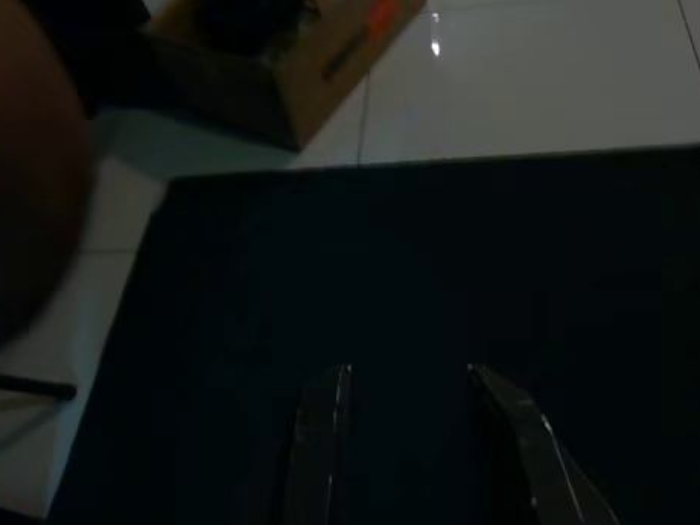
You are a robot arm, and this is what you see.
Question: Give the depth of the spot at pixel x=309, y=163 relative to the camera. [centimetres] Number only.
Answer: 121

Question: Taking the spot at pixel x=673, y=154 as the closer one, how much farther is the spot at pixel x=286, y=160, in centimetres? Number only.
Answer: 29

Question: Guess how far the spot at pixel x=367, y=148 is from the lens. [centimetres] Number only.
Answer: 116

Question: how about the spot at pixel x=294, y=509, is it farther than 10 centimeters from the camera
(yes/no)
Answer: no

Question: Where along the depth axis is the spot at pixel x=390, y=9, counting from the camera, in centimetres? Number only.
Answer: 130

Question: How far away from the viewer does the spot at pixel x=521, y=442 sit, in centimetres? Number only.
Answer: 8

